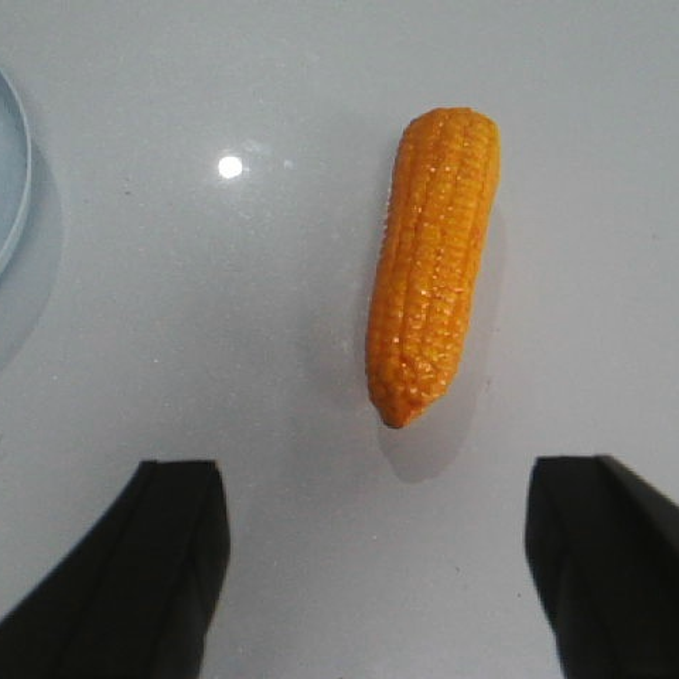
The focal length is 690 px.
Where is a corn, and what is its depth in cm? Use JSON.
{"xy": [447, 154], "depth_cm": 27.9}
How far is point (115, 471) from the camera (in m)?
0.278
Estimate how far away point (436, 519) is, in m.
0.277
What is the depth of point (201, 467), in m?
0.105
